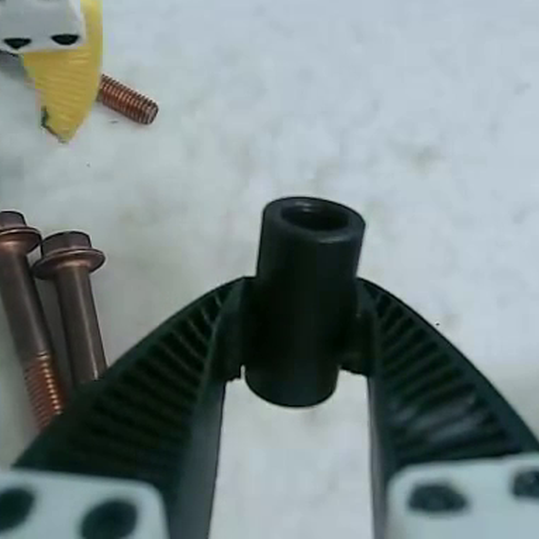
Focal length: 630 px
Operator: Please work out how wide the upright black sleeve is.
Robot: 21 millimetres
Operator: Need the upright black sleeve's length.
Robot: 42 millimetres
